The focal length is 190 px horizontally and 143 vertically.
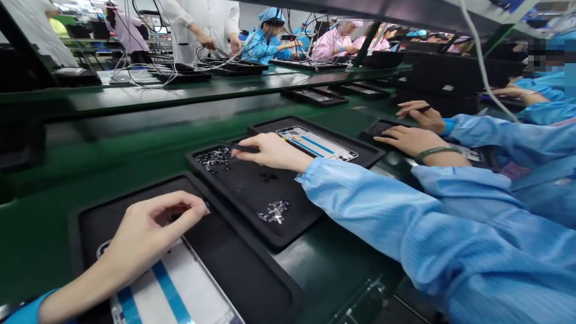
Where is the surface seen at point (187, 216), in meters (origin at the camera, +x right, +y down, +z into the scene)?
(-0.094, 0.067, 0.172)

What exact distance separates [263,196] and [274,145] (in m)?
0.103

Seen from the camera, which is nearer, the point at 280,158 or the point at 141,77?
the point at 280,158

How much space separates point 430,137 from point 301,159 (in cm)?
32.0

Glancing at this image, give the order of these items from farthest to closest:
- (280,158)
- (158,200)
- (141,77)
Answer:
(141,77) → (280,158) → (158,200)

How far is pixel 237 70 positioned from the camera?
0.933 meters

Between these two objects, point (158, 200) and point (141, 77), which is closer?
point (158, 200)

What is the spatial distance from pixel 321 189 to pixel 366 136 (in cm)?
32.9

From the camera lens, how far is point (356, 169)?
0.269 m

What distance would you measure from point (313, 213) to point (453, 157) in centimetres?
29.3

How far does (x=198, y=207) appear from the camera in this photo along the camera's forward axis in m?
0.194

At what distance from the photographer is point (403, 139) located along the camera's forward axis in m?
0.474

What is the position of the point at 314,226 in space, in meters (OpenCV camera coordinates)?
(0.031, 0.112, 0.286)

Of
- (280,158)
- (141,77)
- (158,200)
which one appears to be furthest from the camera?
(141,77)

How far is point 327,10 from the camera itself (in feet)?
3.198

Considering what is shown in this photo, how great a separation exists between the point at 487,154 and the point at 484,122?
99 mm

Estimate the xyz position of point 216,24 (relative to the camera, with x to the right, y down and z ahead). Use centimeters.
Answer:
(-48.4, -125.7, 106.7)

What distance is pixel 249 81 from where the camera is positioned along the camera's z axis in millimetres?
1012

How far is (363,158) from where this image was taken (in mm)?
391

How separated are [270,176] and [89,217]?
0.832 feet

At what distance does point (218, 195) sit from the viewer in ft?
0.875

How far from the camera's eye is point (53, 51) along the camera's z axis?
2.286 feet
